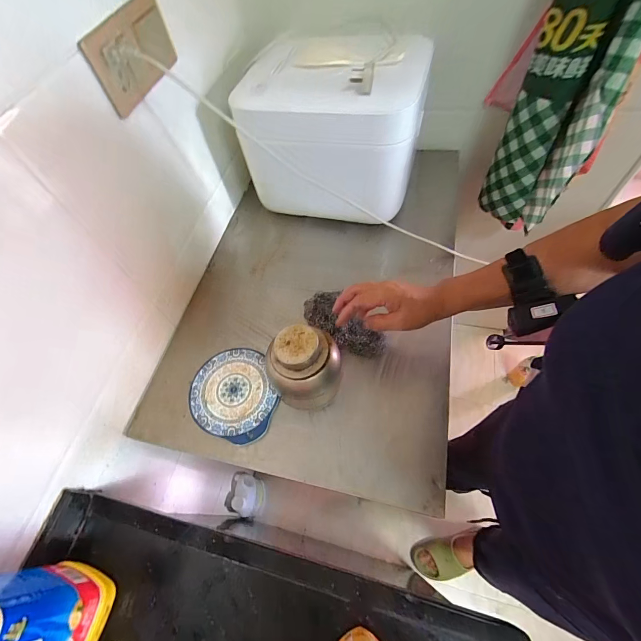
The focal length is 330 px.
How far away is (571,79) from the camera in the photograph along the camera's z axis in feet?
1.968

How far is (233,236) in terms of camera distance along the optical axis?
2.456ft

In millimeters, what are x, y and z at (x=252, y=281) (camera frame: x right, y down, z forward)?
(-141, -79, 684)

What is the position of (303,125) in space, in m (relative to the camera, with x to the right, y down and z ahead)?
(-0.030, -0.322, 0.560)

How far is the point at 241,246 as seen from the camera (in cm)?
72.6

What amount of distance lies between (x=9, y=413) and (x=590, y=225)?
72.9 centimetres

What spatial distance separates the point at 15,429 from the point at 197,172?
508 millimetres

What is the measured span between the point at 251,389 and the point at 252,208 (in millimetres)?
455

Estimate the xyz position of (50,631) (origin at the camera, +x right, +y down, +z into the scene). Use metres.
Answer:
(-0.276, 0.317, 0.322)

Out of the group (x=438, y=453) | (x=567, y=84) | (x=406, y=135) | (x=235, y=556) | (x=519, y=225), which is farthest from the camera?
(x=519, y=225)

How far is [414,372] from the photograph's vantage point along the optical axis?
22.41 inches

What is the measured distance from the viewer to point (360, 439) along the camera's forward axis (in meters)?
0.518

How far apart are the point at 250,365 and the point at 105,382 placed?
0.221 metres

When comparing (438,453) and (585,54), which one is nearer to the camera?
(438,453)

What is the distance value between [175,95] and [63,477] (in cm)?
60.3

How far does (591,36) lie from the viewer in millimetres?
550

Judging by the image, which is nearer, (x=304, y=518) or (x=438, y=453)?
(x=438, y=453)

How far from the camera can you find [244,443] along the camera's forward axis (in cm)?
50.3

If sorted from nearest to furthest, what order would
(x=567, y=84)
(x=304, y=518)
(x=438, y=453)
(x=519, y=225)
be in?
(x=438, y=453) < (x=567, y=84) < (x=519, y=225) < (x=304, y=518)

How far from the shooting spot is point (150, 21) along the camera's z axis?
474 millimetres

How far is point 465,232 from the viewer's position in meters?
1.025

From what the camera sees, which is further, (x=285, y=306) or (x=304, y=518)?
(x=304, y=518)

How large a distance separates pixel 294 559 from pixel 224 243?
60.9 cm
